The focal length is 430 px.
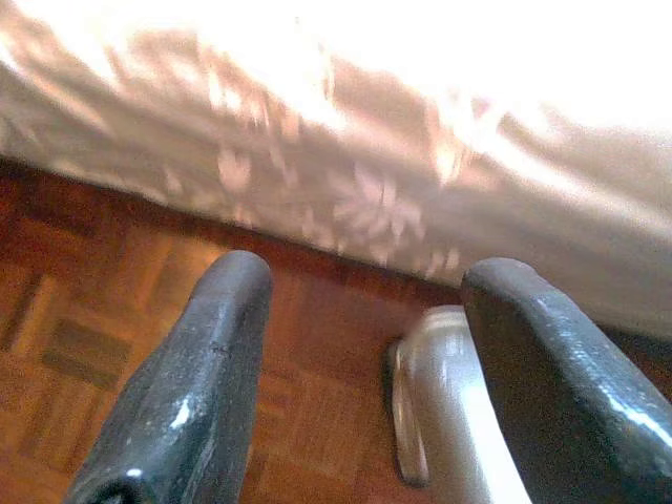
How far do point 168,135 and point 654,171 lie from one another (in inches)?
12.57

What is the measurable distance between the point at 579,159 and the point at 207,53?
23.3 centimetres

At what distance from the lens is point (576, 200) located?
25.1cm

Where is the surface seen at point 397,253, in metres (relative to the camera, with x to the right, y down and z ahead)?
(0.057, -0.001, 0.404)

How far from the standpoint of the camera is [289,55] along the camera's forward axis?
256 millimetres

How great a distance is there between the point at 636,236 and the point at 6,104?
48.6 cm

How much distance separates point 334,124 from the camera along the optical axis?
26.5 cm

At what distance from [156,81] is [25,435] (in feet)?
2.160

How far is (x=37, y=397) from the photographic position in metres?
0.666

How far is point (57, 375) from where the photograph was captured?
66.8 centimetres

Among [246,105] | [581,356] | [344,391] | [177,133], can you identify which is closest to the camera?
[581,356]

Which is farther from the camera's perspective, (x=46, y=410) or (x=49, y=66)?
(x=46, y=410)

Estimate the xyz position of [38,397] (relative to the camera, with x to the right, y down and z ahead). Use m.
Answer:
(-0.471, 0.225, 0.666)

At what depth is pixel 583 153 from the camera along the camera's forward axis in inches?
9.34

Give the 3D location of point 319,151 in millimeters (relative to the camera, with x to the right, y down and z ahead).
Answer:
(-12, -69, 284)

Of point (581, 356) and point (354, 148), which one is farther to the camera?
point (354, 148)

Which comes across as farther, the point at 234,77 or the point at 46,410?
the point at 46,410

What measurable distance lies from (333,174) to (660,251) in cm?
21.5

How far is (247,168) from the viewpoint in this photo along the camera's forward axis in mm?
332

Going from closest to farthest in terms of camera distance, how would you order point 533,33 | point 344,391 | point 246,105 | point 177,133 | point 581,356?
1. point 581,356
2. point 533,33
3. point 246,105
4. point 177,133
5. point 344,391

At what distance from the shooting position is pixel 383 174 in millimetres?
283

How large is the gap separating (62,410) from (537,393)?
0.779 m

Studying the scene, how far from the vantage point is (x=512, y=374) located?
81 millimetres
